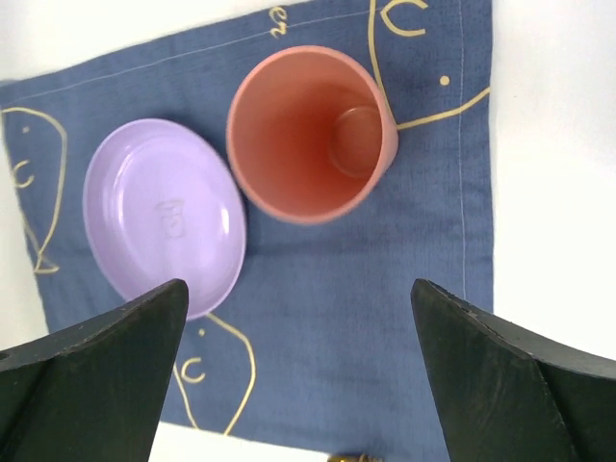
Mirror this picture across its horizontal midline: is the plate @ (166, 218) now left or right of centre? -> left
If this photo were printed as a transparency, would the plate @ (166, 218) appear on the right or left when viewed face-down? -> right
